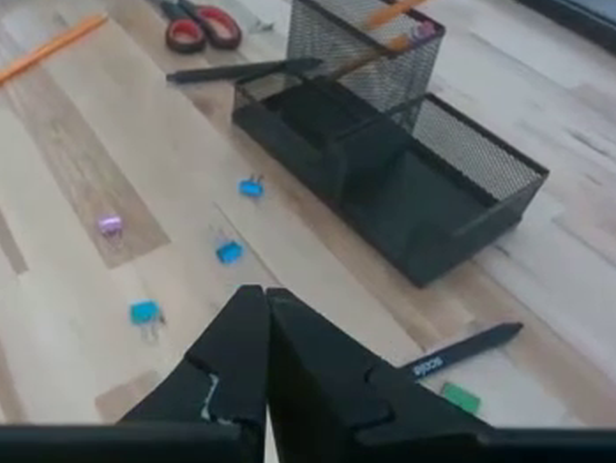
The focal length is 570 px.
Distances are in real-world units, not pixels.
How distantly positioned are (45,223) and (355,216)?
213mm

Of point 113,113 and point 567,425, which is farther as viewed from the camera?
point 113,113

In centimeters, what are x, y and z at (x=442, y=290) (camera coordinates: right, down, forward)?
(8.3, 3.7, 38.4)

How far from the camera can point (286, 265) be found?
0.377 m

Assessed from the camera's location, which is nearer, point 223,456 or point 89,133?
point 223,456

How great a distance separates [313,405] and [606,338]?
356 millimetres

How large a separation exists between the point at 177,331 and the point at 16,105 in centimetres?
25.7

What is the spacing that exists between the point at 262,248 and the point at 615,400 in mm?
217

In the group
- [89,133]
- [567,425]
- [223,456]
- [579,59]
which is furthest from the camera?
[579,59]

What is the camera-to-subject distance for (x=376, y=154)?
0.439m

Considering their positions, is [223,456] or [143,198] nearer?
[223,456]

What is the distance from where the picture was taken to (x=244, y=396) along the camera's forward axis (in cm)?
6.4

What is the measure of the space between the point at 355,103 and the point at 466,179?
98 mm

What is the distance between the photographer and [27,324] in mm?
318

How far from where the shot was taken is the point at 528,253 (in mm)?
417

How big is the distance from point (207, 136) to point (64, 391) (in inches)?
8.97

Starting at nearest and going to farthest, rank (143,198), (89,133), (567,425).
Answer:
(567,425) → (143,198) → (89,133)

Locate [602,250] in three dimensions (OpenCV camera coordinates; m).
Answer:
(0.198, 0.012, 0.430)

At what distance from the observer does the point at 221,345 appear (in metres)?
0.078

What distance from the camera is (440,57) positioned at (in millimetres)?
568

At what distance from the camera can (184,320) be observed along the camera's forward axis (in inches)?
13.31

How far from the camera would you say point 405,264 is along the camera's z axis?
0.383 metres

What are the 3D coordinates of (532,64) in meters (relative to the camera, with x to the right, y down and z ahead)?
(0.208, -0.158, 0.577)
